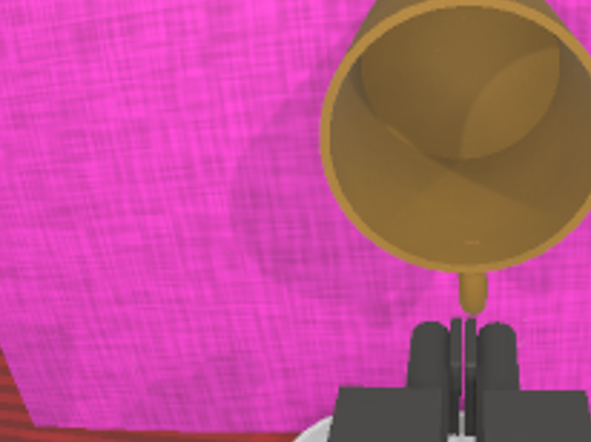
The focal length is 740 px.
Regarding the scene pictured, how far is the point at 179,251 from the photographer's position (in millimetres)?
359

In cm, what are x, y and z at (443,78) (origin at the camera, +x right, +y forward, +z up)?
(5.9, 29.5, 5.8)

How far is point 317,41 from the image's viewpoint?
0.302 metres

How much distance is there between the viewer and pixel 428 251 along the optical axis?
0.235 m

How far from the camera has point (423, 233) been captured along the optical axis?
0.801 ft

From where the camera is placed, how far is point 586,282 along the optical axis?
328 millimetres

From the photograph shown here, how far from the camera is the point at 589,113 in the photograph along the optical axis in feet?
0.735

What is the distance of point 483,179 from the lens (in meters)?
0.285

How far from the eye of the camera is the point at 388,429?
119 mm

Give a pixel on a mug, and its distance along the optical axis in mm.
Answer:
(466, 124), 302 mm
